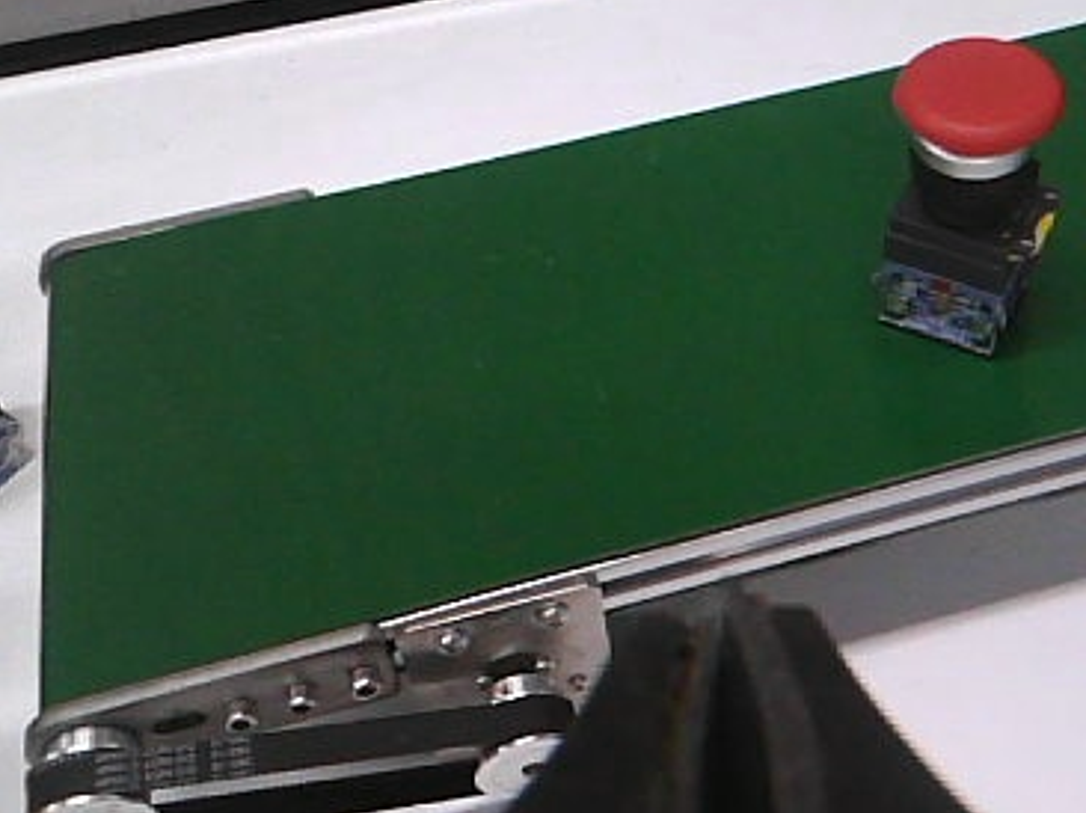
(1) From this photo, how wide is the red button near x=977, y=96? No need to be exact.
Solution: 4 cm
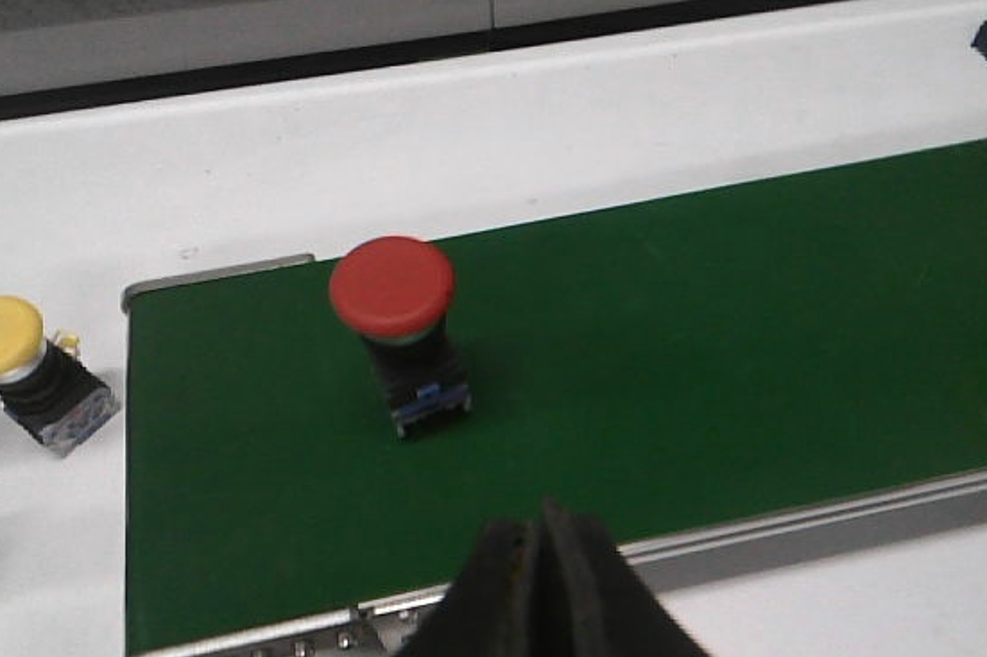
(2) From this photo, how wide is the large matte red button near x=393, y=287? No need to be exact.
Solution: 4 cm
